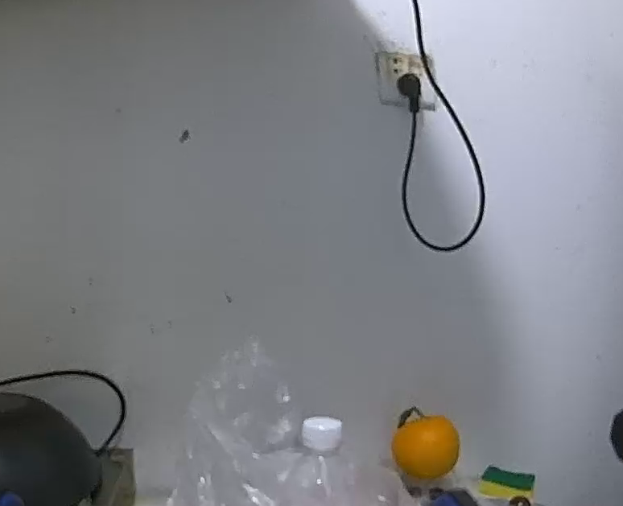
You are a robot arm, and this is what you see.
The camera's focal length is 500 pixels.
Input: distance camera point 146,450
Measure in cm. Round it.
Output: approx. 65 centimetres
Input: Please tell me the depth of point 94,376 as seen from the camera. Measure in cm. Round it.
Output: approx. 65 centimetres
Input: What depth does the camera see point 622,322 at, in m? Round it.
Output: approx. 0.79 metres
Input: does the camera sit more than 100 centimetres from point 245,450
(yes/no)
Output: no
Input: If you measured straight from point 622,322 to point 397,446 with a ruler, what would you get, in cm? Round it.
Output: approx. 52 centimetres
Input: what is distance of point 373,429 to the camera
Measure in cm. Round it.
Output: approx. 71 centimetres
